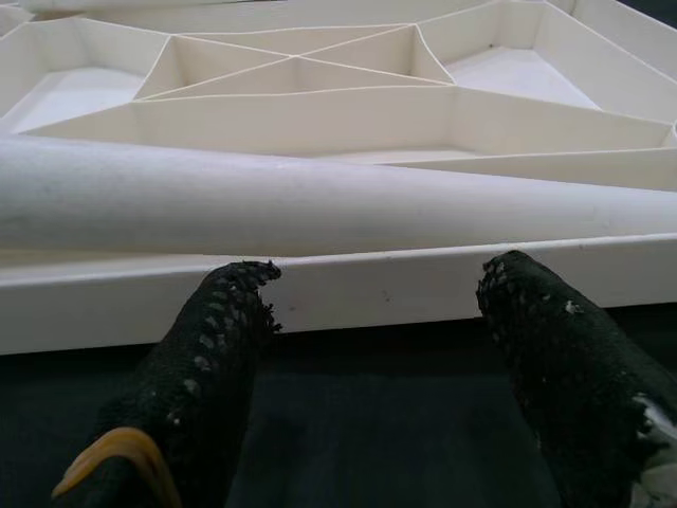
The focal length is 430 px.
ok so the spot at <366, 378> and the spot at <324, 282>, which one is further away from the camera in this shot
Reply in plain English.
Between the spot at <366, 378> and the spot at <324, 282>, the greater distance from the camera belongs to the spot at <366, 378>.
How far does the camera sit from the spot at <321, 388>? Reply in plain English.
From the lens, the spot at <321, 388> is about 14.1 centimeters away.
The spot at <34, 401> is how far from the camera? Reply in plain English.
Measured from the camera, the spot at <34, 401> is 13.8 centimeters away.
How much distance separates the camera from the spot at <279, 442>? Reply in plain English.
Measured from the camera, the spot at <279, 442> is 12.9 centimeters away.
i need the depth for the spot at <146, 222>
Reply in plain English.
In this image, the depth of the spot at <146, 222> is roughly 12.7 centimeters.
how far away is the spot at <324, 282> from the spot at <34, 401>
Reply in plain English.
The real-world distance between the spot at <34, 401> and the spot at <324, 282> is approximately 10.6 centimeters.
distance the spot at <366, 378> and the spot at <344, 443>
Reply in plain English.
Measured point to point, the spot at <366, 378> and the spot at <344, 443> are 2.2 centimeters apart.
